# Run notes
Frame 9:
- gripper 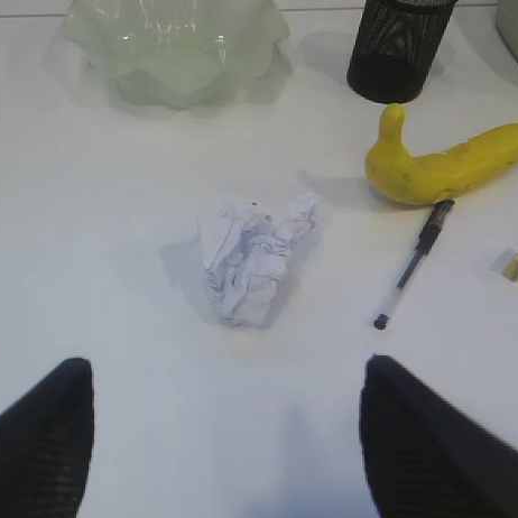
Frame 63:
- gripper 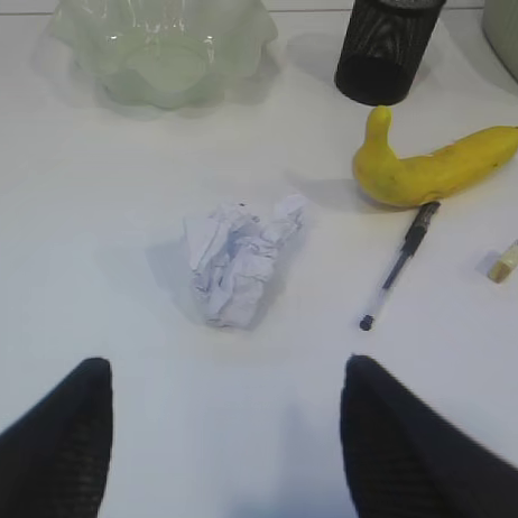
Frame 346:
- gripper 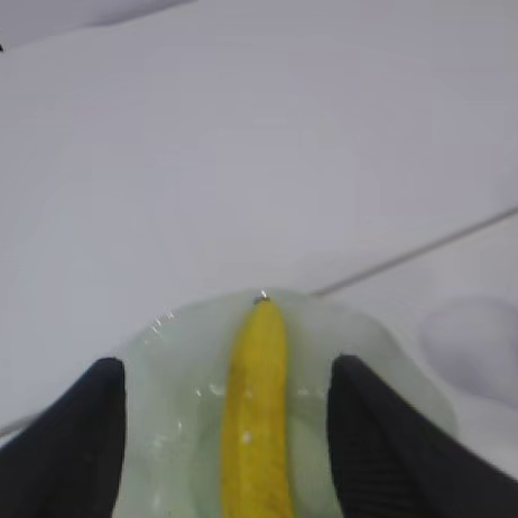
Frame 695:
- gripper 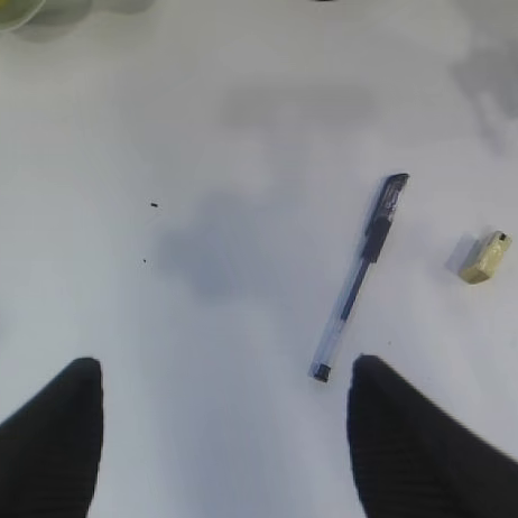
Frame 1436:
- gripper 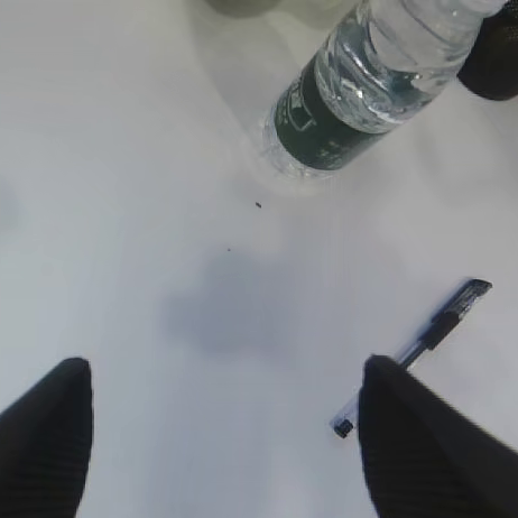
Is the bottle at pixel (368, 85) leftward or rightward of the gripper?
Right.

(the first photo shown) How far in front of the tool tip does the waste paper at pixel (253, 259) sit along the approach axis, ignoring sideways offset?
24.8 cm.

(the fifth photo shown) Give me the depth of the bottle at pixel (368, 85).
25.7 cm.

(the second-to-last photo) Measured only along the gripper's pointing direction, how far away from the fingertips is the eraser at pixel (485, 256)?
22.4 cm.

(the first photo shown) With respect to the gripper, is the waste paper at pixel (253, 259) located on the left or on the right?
Right.

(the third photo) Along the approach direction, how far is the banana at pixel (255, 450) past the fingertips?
15.7 cm.

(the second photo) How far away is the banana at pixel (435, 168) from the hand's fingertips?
40.1 cm.

